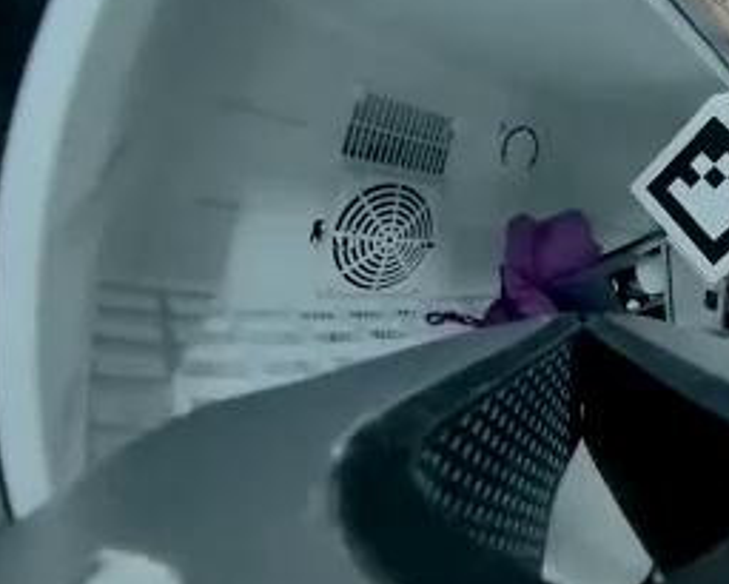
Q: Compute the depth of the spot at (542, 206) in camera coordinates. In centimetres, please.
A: The spot at (542, 206) sits about 40.1 centimetres away.
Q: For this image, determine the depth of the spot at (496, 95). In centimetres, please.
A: Around 33.6 centimetres.
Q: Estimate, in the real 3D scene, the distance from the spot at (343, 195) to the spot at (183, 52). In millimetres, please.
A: It's about 139 millimetres.
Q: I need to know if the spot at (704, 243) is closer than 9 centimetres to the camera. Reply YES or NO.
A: NO
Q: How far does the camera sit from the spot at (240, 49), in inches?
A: Roughly 10.3 inches.
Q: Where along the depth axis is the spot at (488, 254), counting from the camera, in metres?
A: About 0.393 metres from the camera.
